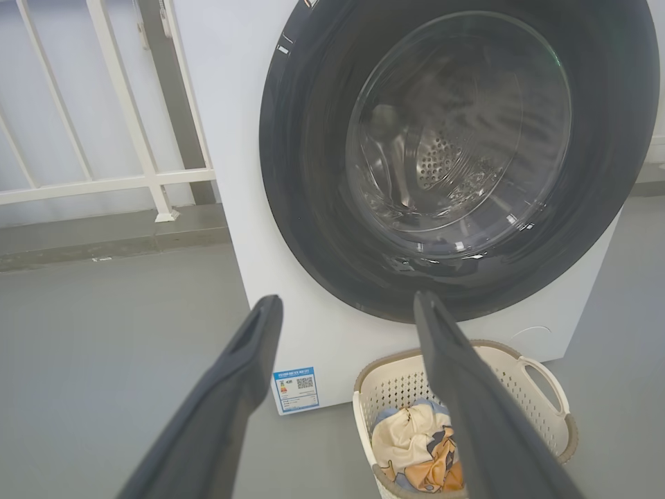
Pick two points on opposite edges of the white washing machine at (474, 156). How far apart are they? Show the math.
Real size ≈ 52.4 cm
Endpoints: (224, 208), (654, 119)
Size in the image = √((654 − 224)² + (208 − 119)²) = 439 px
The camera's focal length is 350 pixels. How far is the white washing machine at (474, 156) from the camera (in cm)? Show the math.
Depth = focal length × real size ÷ size in the image = 350 × 52.4 ÷ 439 = 41.8 cm
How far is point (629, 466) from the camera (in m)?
0.507
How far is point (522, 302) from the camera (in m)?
0.579
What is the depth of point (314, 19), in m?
0.309
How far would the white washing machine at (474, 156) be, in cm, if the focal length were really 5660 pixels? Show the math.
Depth = focal length × real size ÷ size in the image = 5660 × 52.4 ÷ 439 = 675.6 cm
